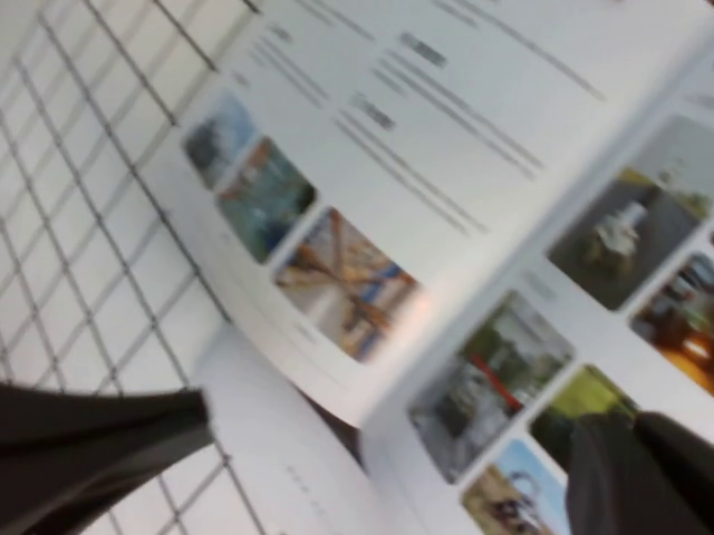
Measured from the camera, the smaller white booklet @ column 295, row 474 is 28.9 centimetres away.
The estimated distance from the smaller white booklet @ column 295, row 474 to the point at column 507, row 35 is 19.6 centimetres.
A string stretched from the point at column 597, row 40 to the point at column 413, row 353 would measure 13.1 centimetres.
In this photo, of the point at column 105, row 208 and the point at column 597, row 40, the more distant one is the point at column 105, row 208.
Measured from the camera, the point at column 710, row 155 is 20.4 centimetres away.
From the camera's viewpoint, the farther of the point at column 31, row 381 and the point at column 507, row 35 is the point at column 31, row 381.
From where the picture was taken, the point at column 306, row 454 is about 28.8 centimetres away.
